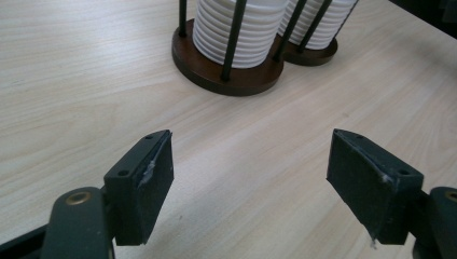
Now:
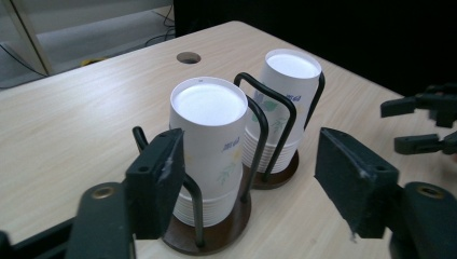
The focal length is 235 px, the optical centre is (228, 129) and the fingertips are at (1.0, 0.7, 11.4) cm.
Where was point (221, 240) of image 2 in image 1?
[249, 81]
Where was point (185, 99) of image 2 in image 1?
out of view
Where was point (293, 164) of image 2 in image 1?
[332, 48]
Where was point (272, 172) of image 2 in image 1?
[307, 46]
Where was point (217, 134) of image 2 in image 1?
out of view
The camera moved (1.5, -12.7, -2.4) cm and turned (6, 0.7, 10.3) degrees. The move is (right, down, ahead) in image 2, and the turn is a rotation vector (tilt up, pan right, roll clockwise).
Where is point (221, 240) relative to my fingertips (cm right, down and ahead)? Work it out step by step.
Match in image 1: (249, 81)
Lens distortion: small
With the camera's turn undone = (249, 81) rotated by (-6, -0.7, -10.3) degrees = (239, 103)
Disparity in y = 103 - 240 = -137 px
Pixels from centre = 103 - 129 = -26 px
Depth = (focal length * move down - pixels from centre * move ahead) / disparity = (235 * (-12.7) - (-26) * (-2.4)) / (-137) = (-2984.5 - 62.4) / (-137) = -3046.9 / (-137) = 22.2 cm
Right of the camera = (x - centre x) * depth / focal length = (221 - 228) * 22.2 / 235 = -0.7 cm
Down from the camera = (y - centre y) * depth / focal length = (240 - 129) * 22.2 / 235 = 10.5 cm
From the fingertips = (right, down, depth) - fingertips = (-0.7, 10.5, 22.2) - (1.0, 0.7, 11.4) = (-1.7, 9.8, 10.8) cm
Between the fingers? no
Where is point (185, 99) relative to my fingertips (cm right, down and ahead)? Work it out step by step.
Match in image 1: out of view, so can't triangulate
Depth ≈ 16.3 cm
Right of the camera = (x - centre x) * depth / focal length = (185 - 228) * 16.3 / 235 = -3.0 cm
Down from the camera = (y - centre y) * depth / focal length = (99 - 129) * 16.3 / 235 = -2.1 cm
From the fingertips = (right, down, depth) - fingertips = (-3.0, -2.1, 16.3) - (1.0, 0.7, 11.4) = (-4.0, -2.8, 4.9) cm
Between the fingers? no
